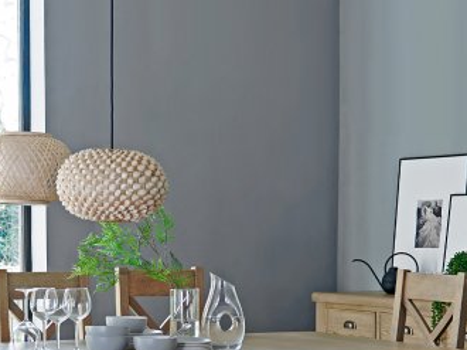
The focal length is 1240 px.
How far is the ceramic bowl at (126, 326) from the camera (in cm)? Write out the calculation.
Endpoints: (106, 324), (147, 324)
Actual size ≈ 13.4 cm
Apparent size = 147 - 106 = 41 px
Distance from the camera = focal length × actual size / apparent size = 1240 × 13.4 / 41 = 405.3 cm
